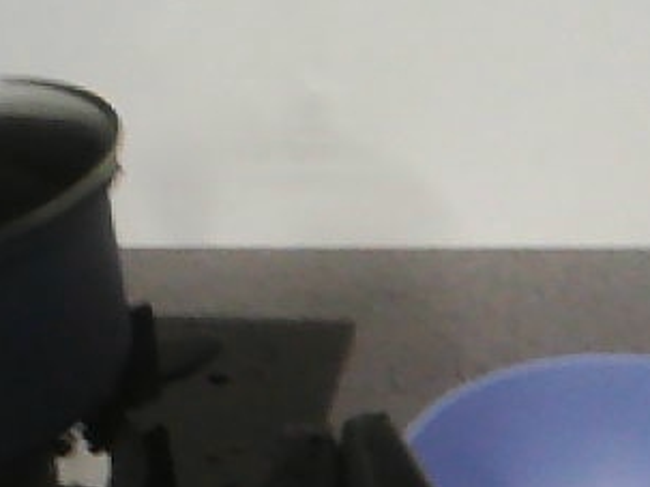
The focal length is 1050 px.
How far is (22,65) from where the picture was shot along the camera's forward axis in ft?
2.069

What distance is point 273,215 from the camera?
2.141 ft

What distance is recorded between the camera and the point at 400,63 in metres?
0.600

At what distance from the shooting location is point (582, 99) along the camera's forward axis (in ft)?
1.961

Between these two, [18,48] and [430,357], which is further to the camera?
[18,48]

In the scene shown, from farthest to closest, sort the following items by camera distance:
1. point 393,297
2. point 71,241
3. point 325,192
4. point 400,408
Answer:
1. point 325,192
2. point 393,297
3. point 400,408
4. point 71,241

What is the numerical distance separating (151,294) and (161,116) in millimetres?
108

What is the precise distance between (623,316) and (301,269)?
0.188m

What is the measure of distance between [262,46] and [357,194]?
0.350ft

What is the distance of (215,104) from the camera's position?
2.047ft

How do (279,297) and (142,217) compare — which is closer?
(279,297)

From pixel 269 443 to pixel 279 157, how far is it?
0.222 m

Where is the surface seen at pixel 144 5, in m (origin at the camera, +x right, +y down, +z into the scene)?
(-0.103, -0.137, 0.602)

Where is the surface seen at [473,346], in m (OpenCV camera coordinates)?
(0.075, 0.052, 0.532)

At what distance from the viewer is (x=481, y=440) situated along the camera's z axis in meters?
0.367

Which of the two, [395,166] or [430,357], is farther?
[395,166]

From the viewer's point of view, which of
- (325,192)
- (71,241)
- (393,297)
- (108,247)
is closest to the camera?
(71,241)

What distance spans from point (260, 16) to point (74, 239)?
280 mm

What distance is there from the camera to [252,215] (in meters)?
0.654

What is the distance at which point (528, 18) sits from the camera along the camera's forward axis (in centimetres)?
58.1

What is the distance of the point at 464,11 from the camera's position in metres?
0.583

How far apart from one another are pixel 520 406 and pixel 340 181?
28.7cm

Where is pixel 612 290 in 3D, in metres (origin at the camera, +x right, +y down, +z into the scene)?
(0.157, 0.026, 0.571)
